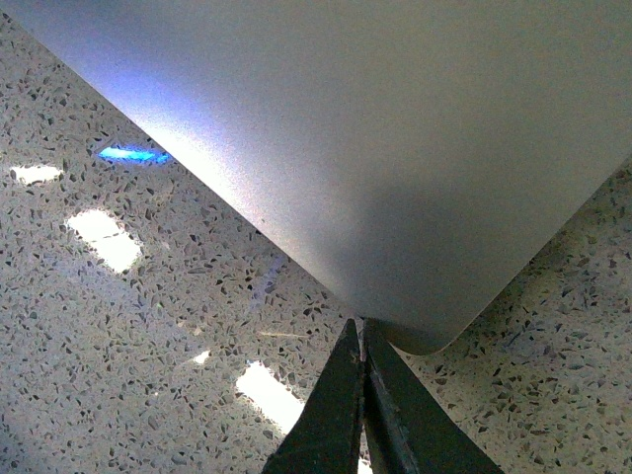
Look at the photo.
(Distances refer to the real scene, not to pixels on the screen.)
The distance of pixel (276, 90) from pixel (531, 282) is about 3 inches.
Pixel (276, 90) lies at roughly 4 inches from the camera.
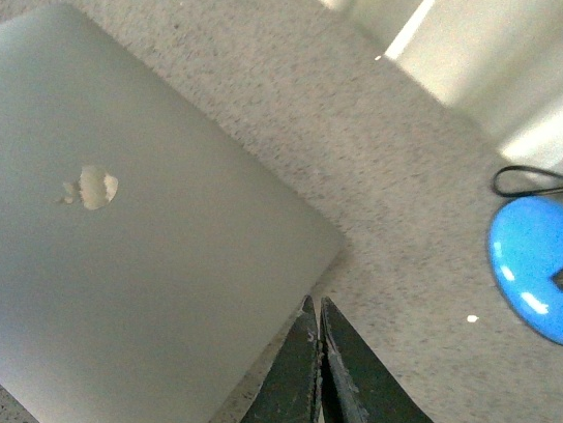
The distance of pixel (419, 279) from pixel (372, 201) is about 3 inches.
Pixel (496, 410) lies at roughly 12 inches from the camera.
